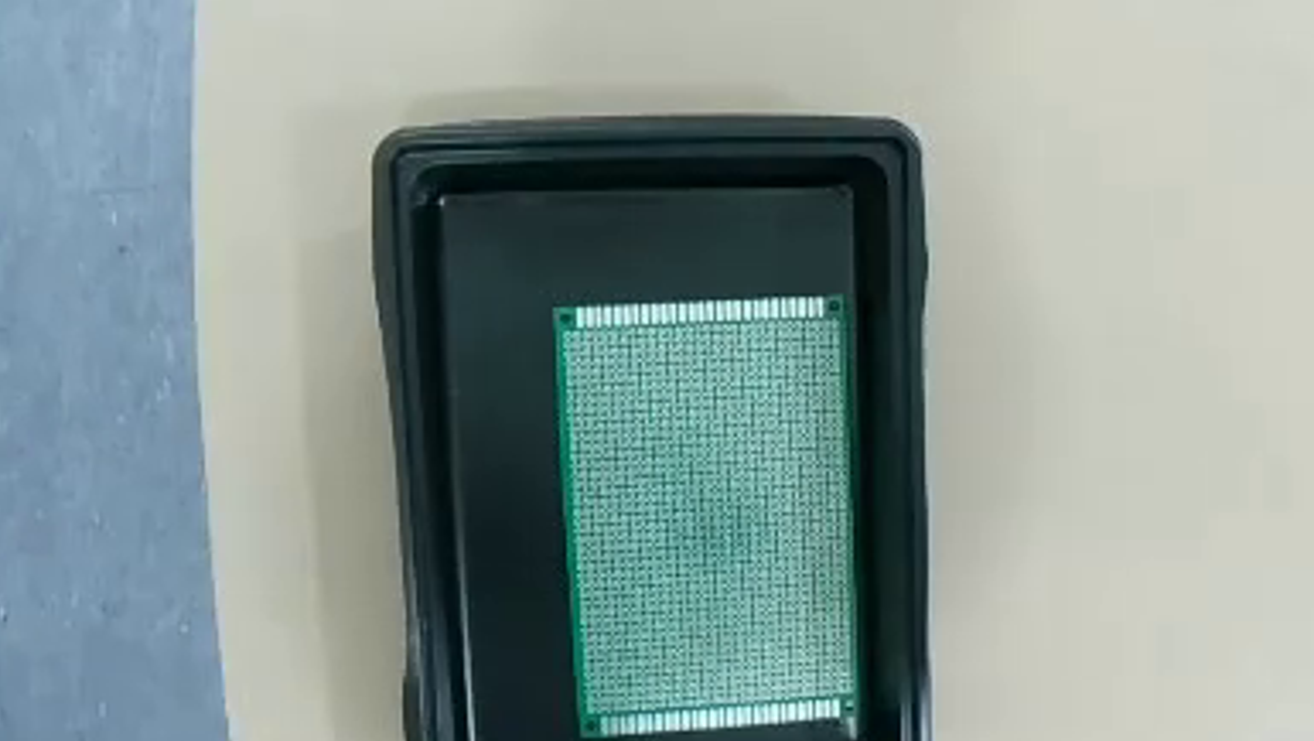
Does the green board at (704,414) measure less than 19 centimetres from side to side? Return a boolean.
true
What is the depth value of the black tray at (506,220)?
32.4 centimetres
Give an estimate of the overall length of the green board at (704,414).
11.9 centimetres
